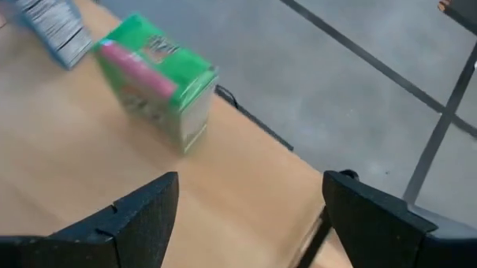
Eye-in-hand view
Query: How far ahead of the fingertips, along the gripper's axis, is the green box at (x=178, y=113) (cm)? Number only.
Result: 6.1
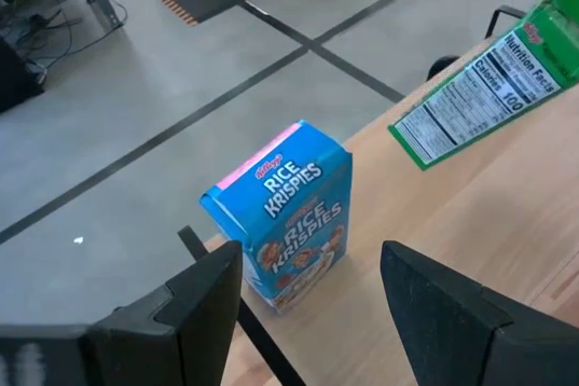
Query: How far ahead of the fingertips, along the gripper's axis, is the blue cereal box at (x=276, y=205) (cm)? Number only.
Result: 5.6
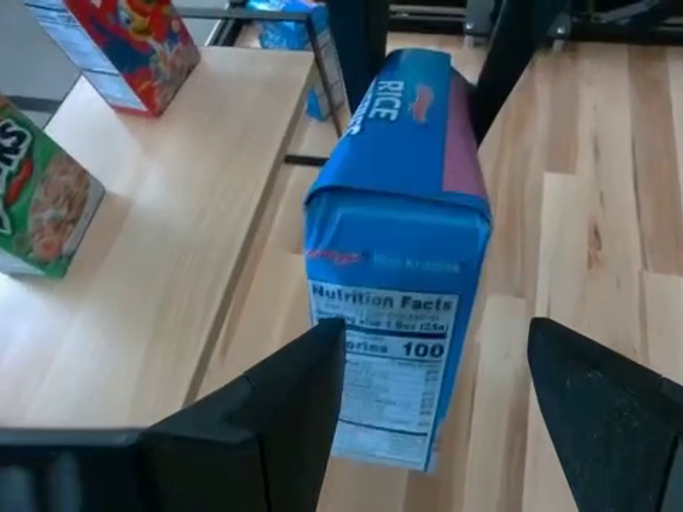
Query: How far ahead of the fingertips, along the gripper's axis, is the green box at (x=23, y=196) (cm)? Number only.
Result: 16.3
